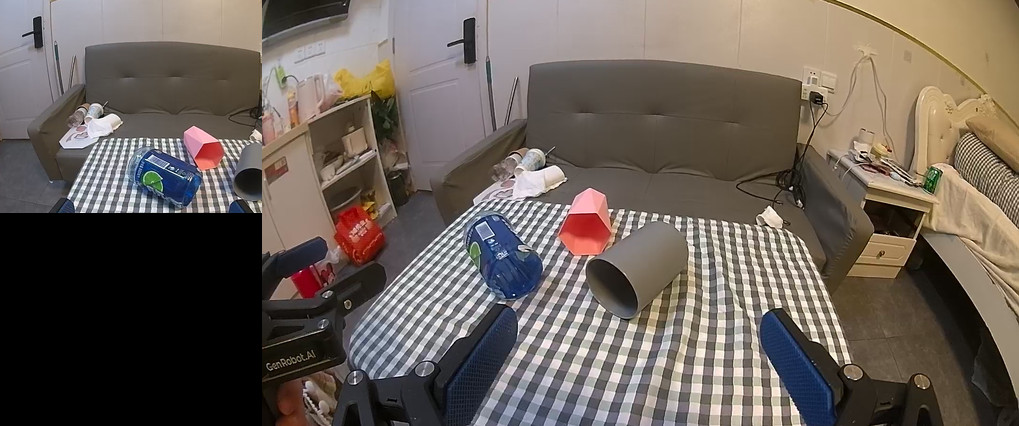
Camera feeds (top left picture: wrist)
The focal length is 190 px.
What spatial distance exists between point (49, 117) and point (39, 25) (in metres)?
0.83

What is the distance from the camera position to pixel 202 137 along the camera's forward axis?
1.153 feet

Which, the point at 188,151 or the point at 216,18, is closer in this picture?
the point at 188,151

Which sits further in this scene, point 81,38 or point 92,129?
point 81,38

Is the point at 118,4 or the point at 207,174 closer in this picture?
the point at 207,174

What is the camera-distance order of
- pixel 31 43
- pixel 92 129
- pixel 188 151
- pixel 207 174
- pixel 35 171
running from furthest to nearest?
pixel 31 43
pixel 35 171
pixel 92 129
pixel 188 151
pixel 207 174

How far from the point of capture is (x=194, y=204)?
0.855 ft

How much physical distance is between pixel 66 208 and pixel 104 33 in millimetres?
1282

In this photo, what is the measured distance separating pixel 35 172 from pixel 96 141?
66.0cm

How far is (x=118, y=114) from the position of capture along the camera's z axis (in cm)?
118.4

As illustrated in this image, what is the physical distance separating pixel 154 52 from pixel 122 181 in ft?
3.13

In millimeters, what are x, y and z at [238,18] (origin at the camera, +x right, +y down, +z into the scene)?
(694, -655, 1051)

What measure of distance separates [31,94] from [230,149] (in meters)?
1.53

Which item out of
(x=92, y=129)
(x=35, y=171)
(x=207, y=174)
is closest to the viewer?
(x=207, y=174)

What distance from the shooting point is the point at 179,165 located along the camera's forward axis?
10.37 inches

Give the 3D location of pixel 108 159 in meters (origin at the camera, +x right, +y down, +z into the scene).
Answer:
(-0.051, 0.114, 0.403)

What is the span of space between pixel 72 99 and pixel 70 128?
187mm

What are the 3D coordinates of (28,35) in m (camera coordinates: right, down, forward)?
(-0.798, -0.597, 1.261)

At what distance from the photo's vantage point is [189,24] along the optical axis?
3.710 feet

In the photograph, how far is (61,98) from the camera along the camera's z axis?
1.10 meters

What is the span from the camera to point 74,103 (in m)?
1.14

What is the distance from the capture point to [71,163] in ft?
2.75

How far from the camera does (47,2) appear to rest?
1.19 metres
